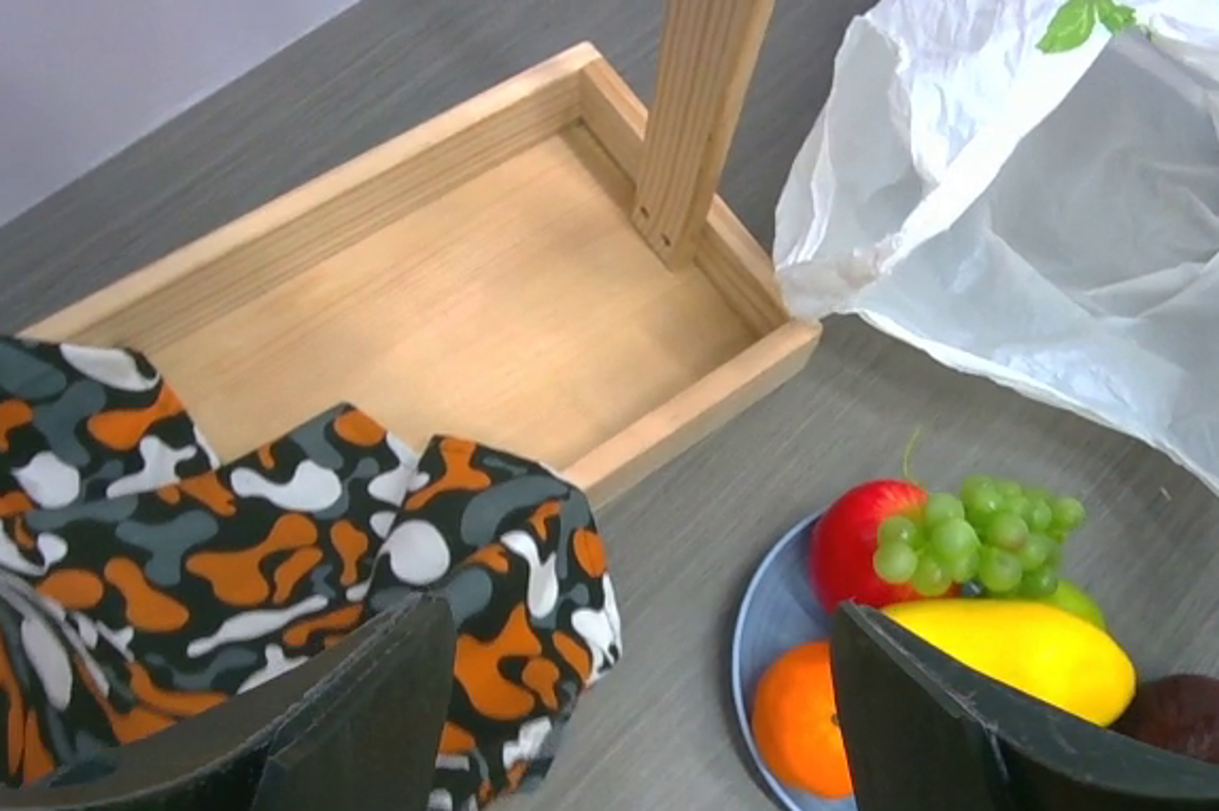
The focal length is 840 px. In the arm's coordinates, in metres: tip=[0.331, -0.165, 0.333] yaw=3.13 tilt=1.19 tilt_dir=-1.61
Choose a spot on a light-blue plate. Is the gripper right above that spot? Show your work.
Light-blue plate: pixel (780, 616)
Where the gripper would land: (608, 727)
Gap right in the image ≈ 0.094 m
Gap up in the image ≈ 0.060 m
Image right, in the arm's axes = (cos(yaw), sin(yaw)) = (cos(3.13), sin(3.13)) = (-1.000, 0.012)
Image up, in the arm's axes = (-sin(yaw), cos(yaw)) = (-0.012, -1.000)
Move = gap right × image right + gap up × image up = 0.094 × (-1.000, 0.012) + 0.060 × (-0.012, -1.000) = (-0.095, -0.059) m
Target = tip + move = (0.331, -0.165) + (-0.095, -0.059) = (0.236, -0.224) m
Length of the move = √((-0.095)² + (-0.059)²) = 0.112 m
Lined up (within 0.02 m)? 0.112 ≥ 0.02, so no
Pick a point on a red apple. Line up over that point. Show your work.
Red apple: pixel (848, 529)
Where the gripper would land: (608, 727)
Gap right in the image ≈ 0.116 m
Gap up in the image ≈ 0.091 m
Image right, in the arm's axes = (cos(yaw), sin(yaw)) = (cos(3.13), sin(3.13)) = (-1.000, 0.012)
Image up, in the arm's axes = (-sin(yaw), cos(yaw)) = (-0.012, -1.000)
Move = gap right × image right + gap up × image up = 0.116 × (-1.000, 0.012) + 0.091 × (-0.012, -1.000) = (-0.117, -0.090) m
Target = tip + move = (0.331, -0.165) + (-0.117, -0.090) = (0.214, -0.255) m
Length of the move = √((-0.117)² + (-0.090)²) = 0.148 m
Lined up already (within 0.02 m)? 0.148 ≥ 0.02, so no
